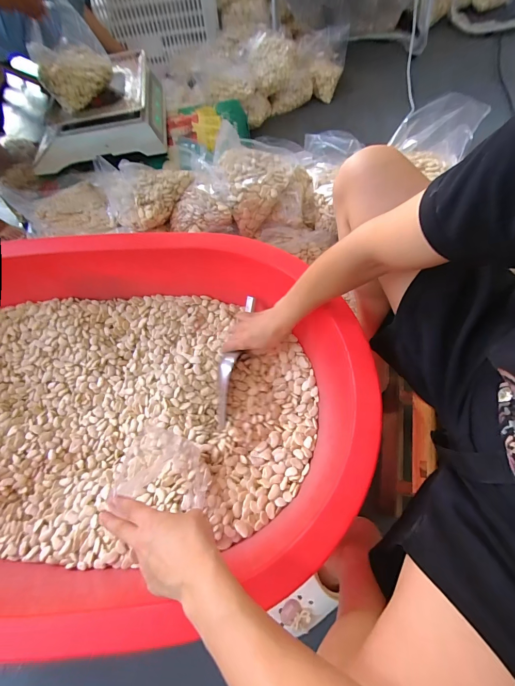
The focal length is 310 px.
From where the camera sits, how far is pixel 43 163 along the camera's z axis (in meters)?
0.763

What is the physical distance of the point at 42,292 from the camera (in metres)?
0.658

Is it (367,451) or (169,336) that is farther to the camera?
(169,336)

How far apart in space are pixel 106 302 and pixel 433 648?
72.4 cm

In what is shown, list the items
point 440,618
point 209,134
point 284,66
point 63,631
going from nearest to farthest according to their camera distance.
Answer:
point 440,618 < point 63,631 < point 209,134 < point 284,66

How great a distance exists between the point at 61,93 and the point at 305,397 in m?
0.879

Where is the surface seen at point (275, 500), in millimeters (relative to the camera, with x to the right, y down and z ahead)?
(29, 255, 503)

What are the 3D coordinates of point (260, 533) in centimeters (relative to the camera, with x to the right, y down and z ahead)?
(0.4, 29.4, 47.8)

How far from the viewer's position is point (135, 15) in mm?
1074

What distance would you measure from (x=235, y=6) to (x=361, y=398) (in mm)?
1411

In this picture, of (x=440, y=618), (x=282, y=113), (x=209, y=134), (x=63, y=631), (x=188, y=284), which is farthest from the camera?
(x=282, y=113)

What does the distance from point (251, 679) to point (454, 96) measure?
2.746ft

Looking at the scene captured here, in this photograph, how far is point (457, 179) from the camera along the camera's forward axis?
23.0 cm

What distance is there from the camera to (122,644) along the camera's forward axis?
1.072 feet

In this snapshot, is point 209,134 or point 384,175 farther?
point 209,134

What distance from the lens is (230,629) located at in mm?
228

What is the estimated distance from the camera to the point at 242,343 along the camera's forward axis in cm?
56.3

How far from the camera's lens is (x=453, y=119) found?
55.5 cm

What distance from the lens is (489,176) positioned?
0.661 ft

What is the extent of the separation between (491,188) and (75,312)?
0.720m

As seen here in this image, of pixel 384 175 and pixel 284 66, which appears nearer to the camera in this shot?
pixel 384 175

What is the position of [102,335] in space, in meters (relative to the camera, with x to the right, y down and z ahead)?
(-0.336, -0.016, 0.675)

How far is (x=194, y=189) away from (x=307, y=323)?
371mm
